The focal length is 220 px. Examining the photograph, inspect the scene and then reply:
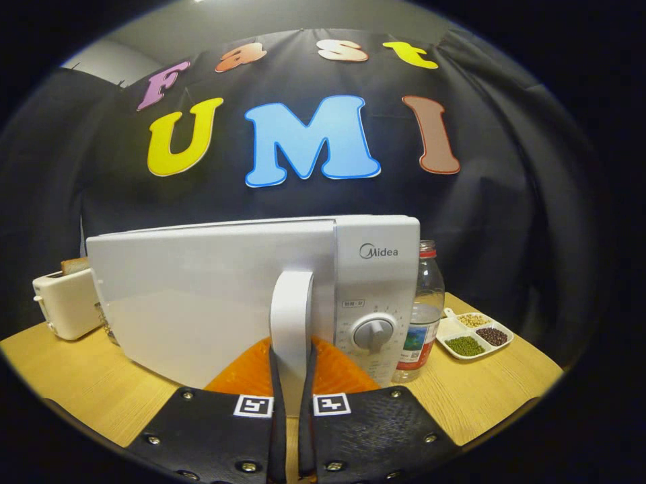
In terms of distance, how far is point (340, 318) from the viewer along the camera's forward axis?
0.575ft

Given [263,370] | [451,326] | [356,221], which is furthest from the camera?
[451,326]

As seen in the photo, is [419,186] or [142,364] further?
[419,186]

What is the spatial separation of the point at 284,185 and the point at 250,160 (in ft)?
0.404

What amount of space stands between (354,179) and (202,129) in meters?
0.482

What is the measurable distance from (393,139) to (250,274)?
539mm

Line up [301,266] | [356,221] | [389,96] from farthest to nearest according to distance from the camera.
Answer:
[389,96], [356,221], [301,266]

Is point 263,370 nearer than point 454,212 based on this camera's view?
Yes

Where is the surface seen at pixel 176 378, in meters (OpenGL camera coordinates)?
(-0.169, -0.191, -0.170)

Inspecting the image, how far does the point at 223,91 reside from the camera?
0.506m

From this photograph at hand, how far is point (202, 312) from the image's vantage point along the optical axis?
0.142m

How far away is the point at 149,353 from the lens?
0.168m

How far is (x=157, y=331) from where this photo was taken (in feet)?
0.507

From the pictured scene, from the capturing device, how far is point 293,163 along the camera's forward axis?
0.505 meters

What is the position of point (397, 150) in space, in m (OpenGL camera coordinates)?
(0.197, 0.267, -0.497)

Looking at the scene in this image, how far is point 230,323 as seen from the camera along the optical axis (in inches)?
5.51

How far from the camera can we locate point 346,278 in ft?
0.556

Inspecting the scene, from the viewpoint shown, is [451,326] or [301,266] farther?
[451,326]

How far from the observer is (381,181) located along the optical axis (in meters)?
0.507

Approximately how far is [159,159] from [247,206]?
1.244 feet

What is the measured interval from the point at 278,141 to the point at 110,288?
1.684 feet

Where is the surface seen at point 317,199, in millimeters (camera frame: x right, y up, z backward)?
(-10, 116, -515)

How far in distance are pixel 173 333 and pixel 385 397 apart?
18.5cm
